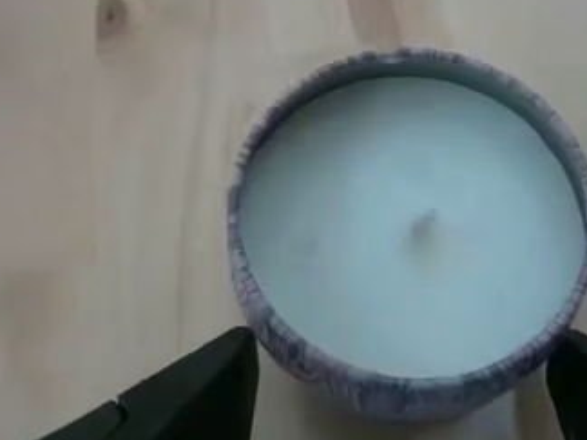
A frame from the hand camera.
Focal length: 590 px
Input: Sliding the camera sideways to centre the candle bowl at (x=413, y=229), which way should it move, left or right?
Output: right
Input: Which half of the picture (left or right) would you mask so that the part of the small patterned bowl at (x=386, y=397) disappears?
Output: right
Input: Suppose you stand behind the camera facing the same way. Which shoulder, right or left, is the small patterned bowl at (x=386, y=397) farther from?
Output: left
